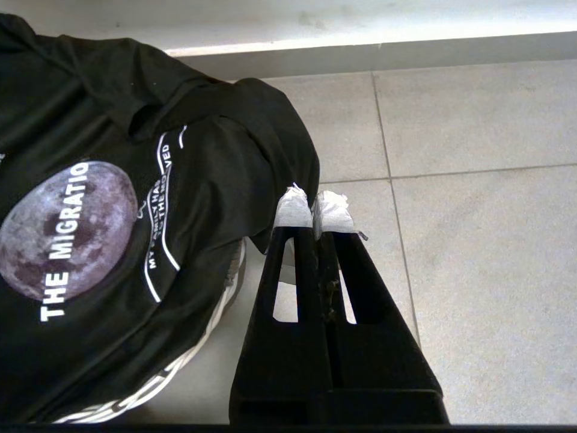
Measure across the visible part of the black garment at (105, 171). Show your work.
True size ≈ 30.3 cm
Edge pixels: (105, 41), (105, 402)
Apparent size = 402 - 41 = 361 px
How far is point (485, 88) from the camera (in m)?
0.73
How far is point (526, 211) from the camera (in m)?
0.66
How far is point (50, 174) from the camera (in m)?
0.37
